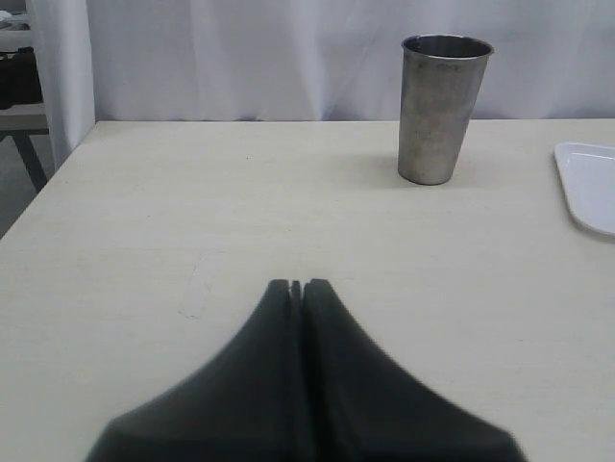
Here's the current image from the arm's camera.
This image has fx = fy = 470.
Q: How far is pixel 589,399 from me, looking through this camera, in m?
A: 0.308 m
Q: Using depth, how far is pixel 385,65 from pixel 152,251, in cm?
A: 40.4 cm
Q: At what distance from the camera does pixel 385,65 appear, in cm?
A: 65.0 cm
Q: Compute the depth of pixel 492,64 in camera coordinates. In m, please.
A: 0.646 m
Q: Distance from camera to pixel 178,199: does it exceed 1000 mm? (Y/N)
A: N
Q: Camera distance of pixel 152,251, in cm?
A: 44.0 cm
